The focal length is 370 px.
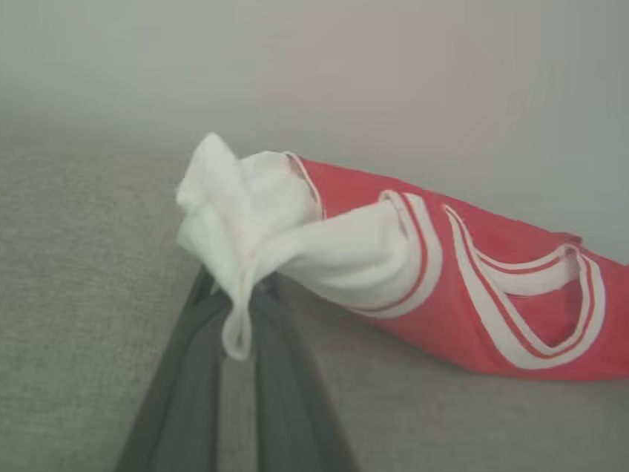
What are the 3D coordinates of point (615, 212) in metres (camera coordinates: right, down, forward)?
(0.424, -0.034, 0.570)

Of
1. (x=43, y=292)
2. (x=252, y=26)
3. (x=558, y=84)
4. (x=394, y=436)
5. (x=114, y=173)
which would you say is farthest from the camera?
(x=558, y=84)

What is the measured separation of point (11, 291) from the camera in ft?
0.460

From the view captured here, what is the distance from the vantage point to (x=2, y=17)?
289mm

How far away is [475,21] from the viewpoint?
1.195 ft

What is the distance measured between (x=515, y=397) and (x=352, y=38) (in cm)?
32.4

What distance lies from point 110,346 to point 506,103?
455 mm

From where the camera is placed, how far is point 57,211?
183 millimetres

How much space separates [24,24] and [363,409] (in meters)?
0.435

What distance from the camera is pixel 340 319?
0.699 ft

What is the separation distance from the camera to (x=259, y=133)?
41.3cm

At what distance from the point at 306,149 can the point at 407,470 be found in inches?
13.44

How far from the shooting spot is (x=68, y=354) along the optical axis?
0.134 meters

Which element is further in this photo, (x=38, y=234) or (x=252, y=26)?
(x=252, y=26)

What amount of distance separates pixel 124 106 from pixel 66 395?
1.112 ft

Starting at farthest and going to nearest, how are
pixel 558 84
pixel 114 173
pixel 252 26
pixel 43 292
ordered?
pixel 558 84, pixel 252 26, pixel 114 173, pixel 43 292

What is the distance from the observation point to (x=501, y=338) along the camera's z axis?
22.3cm

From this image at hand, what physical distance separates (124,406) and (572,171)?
57.0 cm

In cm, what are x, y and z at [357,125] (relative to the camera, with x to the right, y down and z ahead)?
(4.8, -12.6, 42.3)

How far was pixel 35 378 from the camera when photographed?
12.3cm

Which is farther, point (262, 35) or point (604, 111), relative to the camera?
point (604, 111)

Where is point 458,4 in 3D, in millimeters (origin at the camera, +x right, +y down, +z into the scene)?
(135, -218, 351)

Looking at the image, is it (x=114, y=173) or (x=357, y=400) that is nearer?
(x=357, y=400)
